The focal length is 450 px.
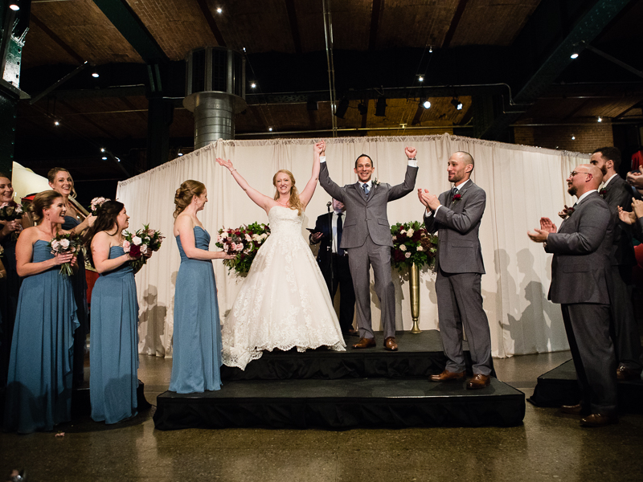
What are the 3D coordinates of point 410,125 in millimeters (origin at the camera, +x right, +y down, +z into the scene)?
(2317, -3014, 11865)

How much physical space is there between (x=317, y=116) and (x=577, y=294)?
9.29 meters

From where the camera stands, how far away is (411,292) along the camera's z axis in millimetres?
5753

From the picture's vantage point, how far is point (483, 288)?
6.30 meters

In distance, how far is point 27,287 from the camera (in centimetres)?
338

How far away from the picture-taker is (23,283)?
11.2 feet

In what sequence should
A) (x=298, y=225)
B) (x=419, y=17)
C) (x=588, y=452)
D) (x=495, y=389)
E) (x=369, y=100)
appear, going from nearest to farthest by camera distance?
(x=588, y=452), (x=495, y=389), (x=298, y=225), (x=419, y=17), (x=369, y=100)

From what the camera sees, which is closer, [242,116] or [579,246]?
[579,246]

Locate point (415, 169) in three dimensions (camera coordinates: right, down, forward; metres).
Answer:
(0.87, -0.66, 4.20)

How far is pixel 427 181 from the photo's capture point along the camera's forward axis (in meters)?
6.70

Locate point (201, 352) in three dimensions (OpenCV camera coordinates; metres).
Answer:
(-0.94, 0.87, 3.51)

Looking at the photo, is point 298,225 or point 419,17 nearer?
point 298,225

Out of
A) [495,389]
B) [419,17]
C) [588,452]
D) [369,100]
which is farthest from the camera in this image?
[369,100]

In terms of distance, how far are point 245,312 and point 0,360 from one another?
7.29 feet

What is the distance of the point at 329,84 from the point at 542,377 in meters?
6.45

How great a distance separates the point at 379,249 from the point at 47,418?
117 inches

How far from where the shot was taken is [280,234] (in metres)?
4.25

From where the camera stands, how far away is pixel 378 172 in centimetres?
677

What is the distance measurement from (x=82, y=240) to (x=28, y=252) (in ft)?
1.27

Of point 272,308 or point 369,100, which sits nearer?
point 272,308

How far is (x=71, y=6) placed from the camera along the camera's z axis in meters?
7.10

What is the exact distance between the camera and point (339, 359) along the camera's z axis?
12.8ft

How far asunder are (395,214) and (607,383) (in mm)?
3876
